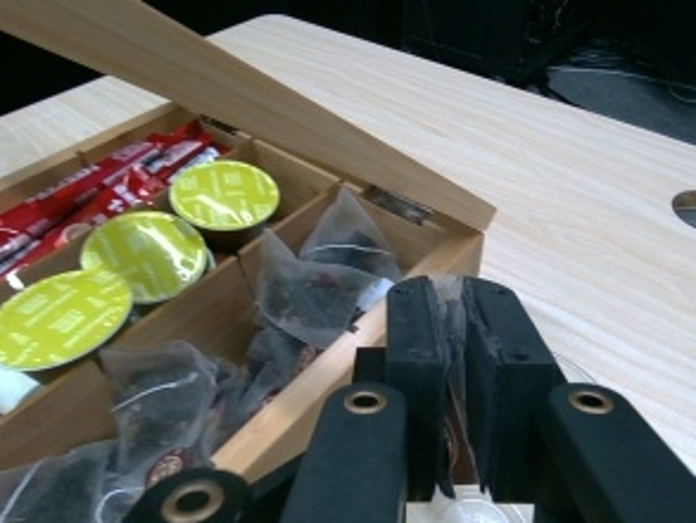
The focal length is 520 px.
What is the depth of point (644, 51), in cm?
195.1
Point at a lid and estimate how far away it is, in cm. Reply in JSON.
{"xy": [195, 77], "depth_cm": 12.1}
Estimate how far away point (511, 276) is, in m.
0.33
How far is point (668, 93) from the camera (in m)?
1.81
